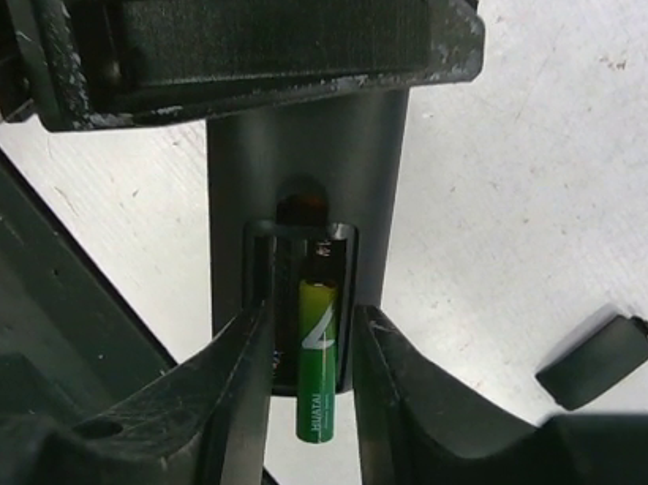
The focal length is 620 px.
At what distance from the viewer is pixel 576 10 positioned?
273 millimetres

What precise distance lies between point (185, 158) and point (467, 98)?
137 millimetres

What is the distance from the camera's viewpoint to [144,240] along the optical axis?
31.7 cm

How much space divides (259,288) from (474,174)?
17.3 cm

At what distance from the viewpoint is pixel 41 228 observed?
1.041ft

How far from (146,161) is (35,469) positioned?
11.14 inches

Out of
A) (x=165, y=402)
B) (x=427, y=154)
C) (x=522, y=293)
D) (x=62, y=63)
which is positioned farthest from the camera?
(x=522, y=293)

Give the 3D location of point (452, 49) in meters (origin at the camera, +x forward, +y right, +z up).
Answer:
(0.126, 0.026, 0.039)

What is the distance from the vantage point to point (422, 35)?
4.85 inches

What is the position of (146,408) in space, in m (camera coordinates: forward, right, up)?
(0.082, -0.023, -0.022)

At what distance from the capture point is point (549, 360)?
0.327 metres

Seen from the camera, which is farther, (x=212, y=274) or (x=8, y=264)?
(x=8, y=264)

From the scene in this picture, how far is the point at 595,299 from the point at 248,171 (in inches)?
9.27

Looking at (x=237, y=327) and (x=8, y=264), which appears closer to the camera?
(x=237, y=327)

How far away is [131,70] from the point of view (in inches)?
4.64

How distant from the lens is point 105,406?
1.145 feet

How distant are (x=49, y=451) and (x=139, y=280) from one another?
0.298m

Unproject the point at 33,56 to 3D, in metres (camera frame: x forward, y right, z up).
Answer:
(0.106, -0.050, 0.032)

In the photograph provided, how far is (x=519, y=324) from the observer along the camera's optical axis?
0.322 m

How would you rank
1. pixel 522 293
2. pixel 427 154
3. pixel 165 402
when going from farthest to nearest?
pixel 522 293 → pixel 427 154 → pixel 165 402

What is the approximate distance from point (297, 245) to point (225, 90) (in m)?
0.045

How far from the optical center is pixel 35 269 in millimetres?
324

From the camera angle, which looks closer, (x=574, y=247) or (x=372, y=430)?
(x=372, y=430)
